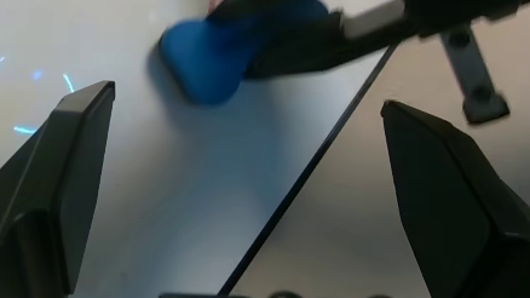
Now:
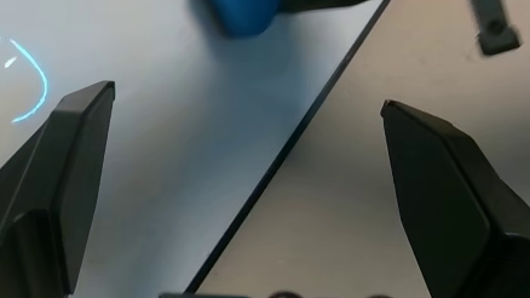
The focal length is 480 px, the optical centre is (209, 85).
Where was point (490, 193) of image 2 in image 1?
on the gripper
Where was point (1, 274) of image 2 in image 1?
on the gripper
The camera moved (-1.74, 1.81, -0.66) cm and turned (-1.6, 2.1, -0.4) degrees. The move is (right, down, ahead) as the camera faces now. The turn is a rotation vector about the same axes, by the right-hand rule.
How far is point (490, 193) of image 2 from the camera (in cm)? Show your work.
Match in image 1: it moves with the camera, so can't triangulate
Depth by eye ~ 8.6 cm
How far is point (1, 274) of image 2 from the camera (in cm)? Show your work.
Match in image 1: it moves with the camera, so can't triangulate
Depth by eye ~ 7.0 cm
